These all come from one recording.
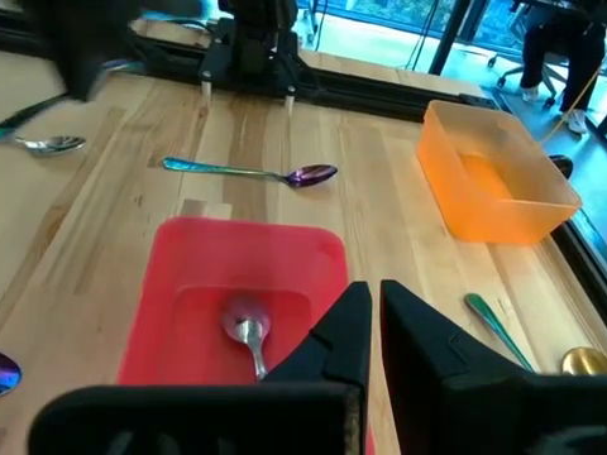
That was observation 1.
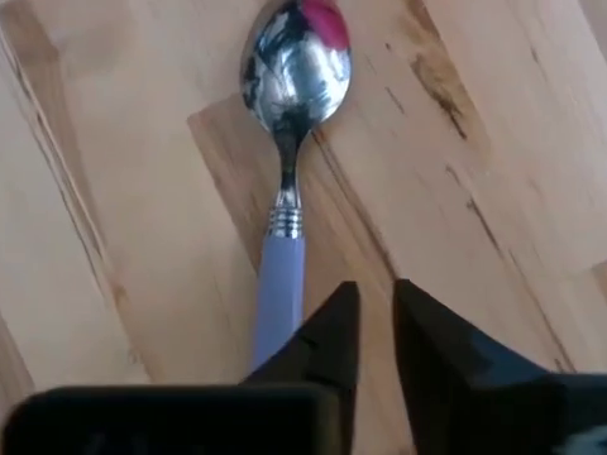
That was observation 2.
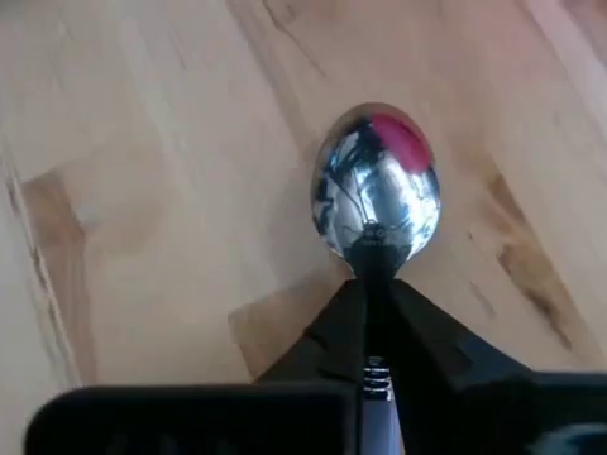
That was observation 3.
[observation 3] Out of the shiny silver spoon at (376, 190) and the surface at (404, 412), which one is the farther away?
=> Between the surface at (404, 412) and the shiny silver spoon at (376, 190), the one that lies farther from the camera is the shiny silver spoon at (376, 190).
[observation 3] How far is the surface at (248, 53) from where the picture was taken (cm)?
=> From the lens, the surface at (248, 53) is about 12.9 cm away.
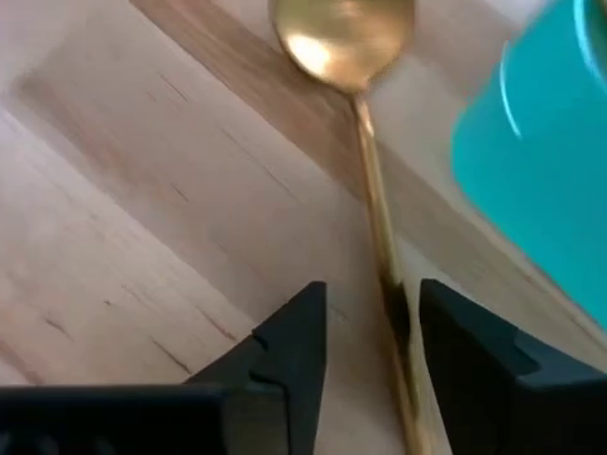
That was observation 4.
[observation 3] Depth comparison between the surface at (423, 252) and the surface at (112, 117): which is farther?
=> Given the surface at (423, 252) and the surface at (112, 117), the farther one from the lens is the surface at (112, 117).
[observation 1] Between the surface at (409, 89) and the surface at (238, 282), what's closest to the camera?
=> Between the surface at (409, 89) and the surface at (238, 282), the one more in the foreground is the surface at (238, 282).
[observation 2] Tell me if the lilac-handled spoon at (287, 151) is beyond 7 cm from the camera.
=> Yes
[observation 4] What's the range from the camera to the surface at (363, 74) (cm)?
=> In camera coordinates, the surface at (363, 74) has a depth of 11.9 cm.
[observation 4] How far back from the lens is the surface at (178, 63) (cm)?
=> The camera sees the surface at (178, 63) at a depth of 12.0 cm.
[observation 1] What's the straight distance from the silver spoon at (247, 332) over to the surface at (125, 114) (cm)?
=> The 3D distance between the silver spoon at (247, 332) and the surface at (125, 114) comes to 30.7 cm.
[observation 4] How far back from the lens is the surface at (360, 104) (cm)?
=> The depth of the surface at (360, 104) is 12.0 cm.
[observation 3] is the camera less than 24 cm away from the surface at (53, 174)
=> Yes
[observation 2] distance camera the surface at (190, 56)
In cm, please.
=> The estimated depth of the surface at (190, 56) from the camera is 13.9 cm.
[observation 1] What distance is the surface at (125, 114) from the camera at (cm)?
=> The estimated depth of the surface at (125, 114) from the camera is 47.2 cm.
